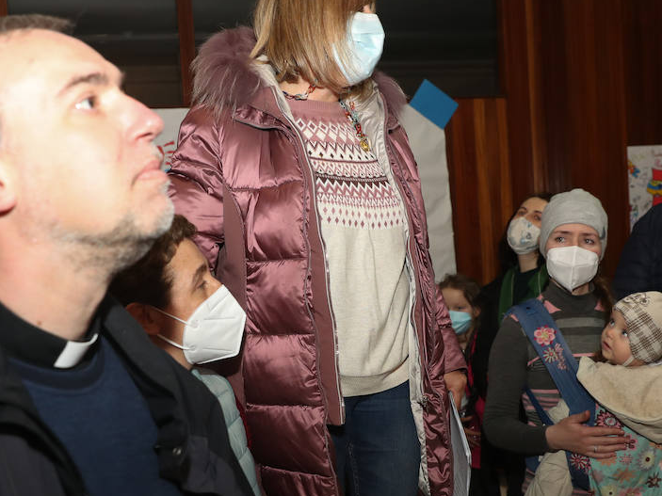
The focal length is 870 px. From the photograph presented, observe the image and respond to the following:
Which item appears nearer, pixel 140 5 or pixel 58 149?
pixel 58 149

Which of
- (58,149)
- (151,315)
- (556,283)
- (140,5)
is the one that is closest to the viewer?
(58,149)

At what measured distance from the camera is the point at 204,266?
1961 mm

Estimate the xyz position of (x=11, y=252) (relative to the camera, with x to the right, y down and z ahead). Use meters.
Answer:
(-0.39, 0.01, 1.06)

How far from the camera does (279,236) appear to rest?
202cm

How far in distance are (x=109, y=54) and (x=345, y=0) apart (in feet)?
9.51

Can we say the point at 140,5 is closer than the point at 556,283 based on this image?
No

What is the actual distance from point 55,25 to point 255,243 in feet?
3.09

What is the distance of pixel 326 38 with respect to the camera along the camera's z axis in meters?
2.14

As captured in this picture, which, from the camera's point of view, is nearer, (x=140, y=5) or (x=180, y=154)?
(x=180, y=154)

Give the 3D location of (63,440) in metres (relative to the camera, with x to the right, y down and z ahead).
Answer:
(-0.33, 0.24, 1.05)

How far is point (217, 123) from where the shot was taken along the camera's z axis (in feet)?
6.81

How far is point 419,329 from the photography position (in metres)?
2.18

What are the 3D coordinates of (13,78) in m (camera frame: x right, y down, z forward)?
(-0.38, -0.20, 1.05)

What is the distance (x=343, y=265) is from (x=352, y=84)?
0.46 meters

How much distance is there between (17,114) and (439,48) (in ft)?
14.8

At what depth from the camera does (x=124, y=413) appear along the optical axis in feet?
3.71

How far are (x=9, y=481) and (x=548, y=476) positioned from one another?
5.65 feet

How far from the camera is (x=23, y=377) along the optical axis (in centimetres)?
104

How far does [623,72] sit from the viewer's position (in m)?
5.37

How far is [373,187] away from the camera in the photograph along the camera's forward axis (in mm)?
2189

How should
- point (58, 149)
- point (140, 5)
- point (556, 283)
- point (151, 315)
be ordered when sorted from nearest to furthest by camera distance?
point (58, 149) → point (151, 315) → point (556, 283) → point (140, 5)

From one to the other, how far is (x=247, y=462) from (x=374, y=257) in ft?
1.98
